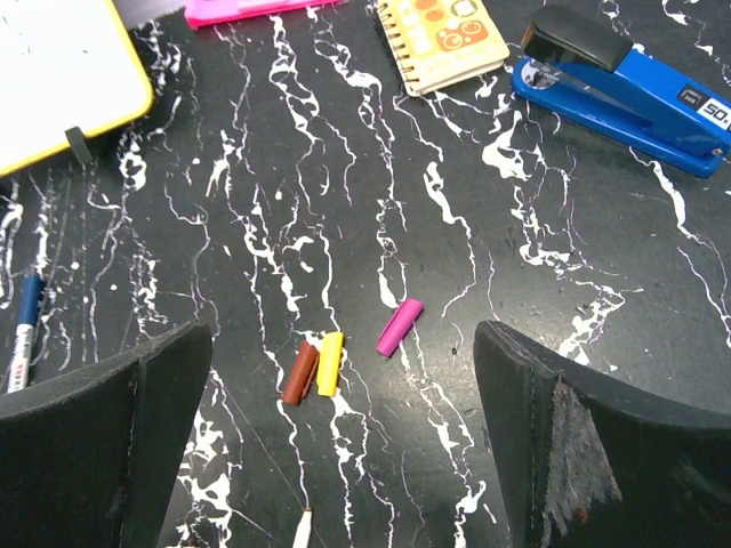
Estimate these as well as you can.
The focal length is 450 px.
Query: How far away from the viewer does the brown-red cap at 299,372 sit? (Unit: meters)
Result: Roughly 0.30 m.
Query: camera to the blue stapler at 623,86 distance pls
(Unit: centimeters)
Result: Roughly 28 cm.
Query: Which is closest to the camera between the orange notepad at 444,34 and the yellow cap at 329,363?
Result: The yellow cap.
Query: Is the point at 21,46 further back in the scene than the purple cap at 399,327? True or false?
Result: True.
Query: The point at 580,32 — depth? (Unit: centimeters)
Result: Roughly 28 cm.
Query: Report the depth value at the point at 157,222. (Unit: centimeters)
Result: Roughly 38 cm.
